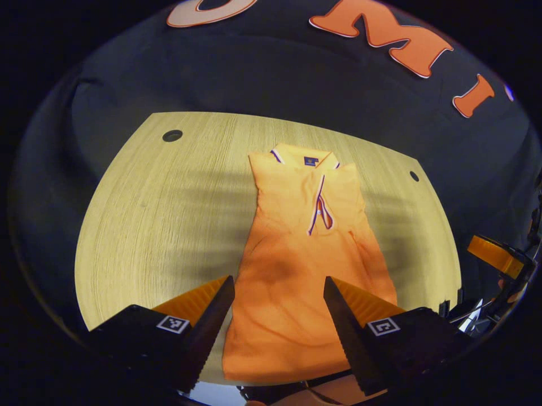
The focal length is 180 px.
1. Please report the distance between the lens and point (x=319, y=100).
40.7 centimeters.
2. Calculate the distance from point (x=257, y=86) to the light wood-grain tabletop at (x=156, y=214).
42.0 centimeters.
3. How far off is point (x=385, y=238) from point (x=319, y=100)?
44.5 centimeters.
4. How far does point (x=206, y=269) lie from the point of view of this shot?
26.3 centimeters.
